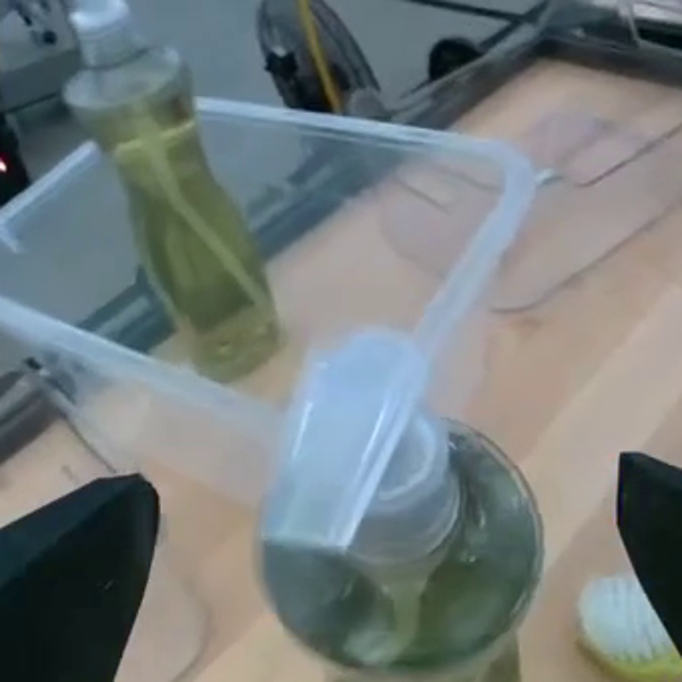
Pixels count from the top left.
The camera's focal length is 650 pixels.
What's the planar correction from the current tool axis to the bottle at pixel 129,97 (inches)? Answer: left by 4.0, up by 2.8
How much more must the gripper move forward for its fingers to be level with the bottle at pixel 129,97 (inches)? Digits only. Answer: 9.3
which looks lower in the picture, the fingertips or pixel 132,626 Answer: pixel 132,626
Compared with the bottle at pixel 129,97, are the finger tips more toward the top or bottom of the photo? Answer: bottom
